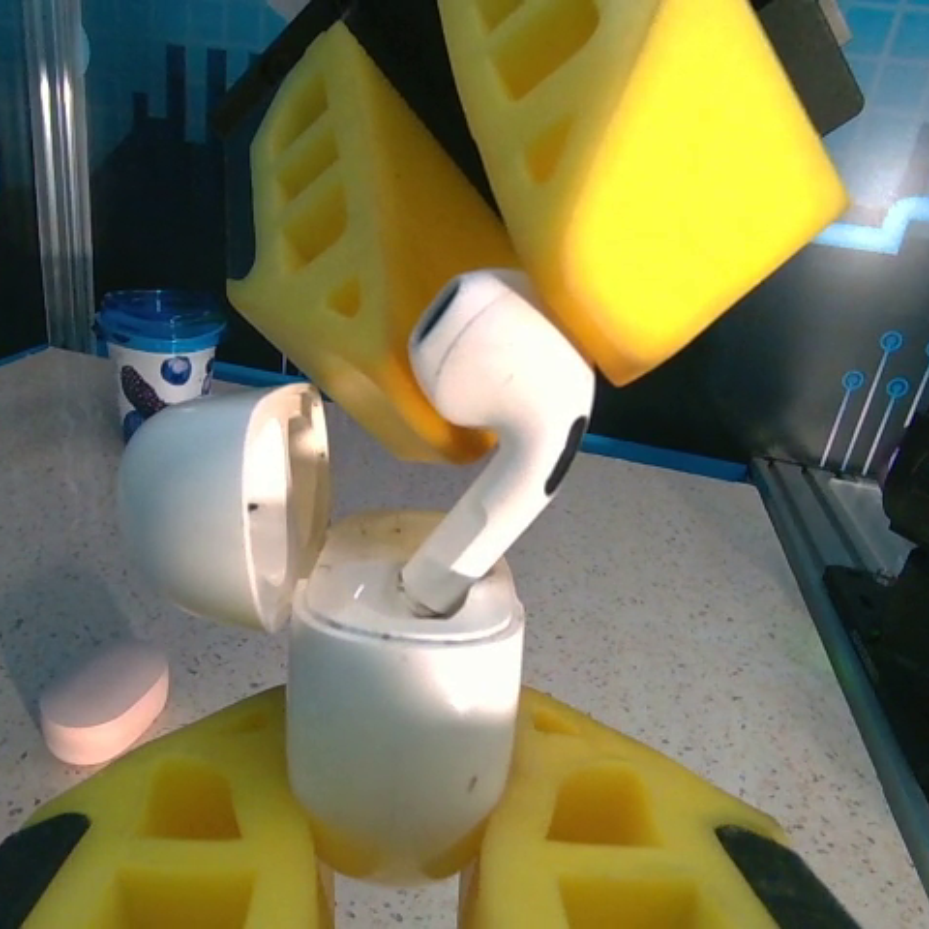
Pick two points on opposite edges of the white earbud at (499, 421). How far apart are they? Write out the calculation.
True span ≈ 2.5 cm
Edge pixels: (495, 562), (505, 270)
Span in pixels = √((505 − 495)² + (562 − 270)²) = 292 px
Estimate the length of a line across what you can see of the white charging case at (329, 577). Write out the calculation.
True span ≈ 4.1 cm
Edge pixels: (215, 395), (482, 820)
Span in pixels = √((482 − 215)² + (820 − 395)²) = 502 px
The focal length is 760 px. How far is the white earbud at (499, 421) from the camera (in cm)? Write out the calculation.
Distance from the camera = focal length × true span ÷ span in pixels = 760 × 2.5 ÷ 292 = 6.5 cm
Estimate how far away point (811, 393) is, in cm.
67.6
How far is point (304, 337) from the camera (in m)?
0.08
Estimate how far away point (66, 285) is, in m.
0.81
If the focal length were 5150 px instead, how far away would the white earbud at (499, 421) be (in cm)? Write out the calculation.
Distance from the camera = focal length × true span ÷ span in pixels = 5150 × 2.5 ÷ 292 = 44.1 cm
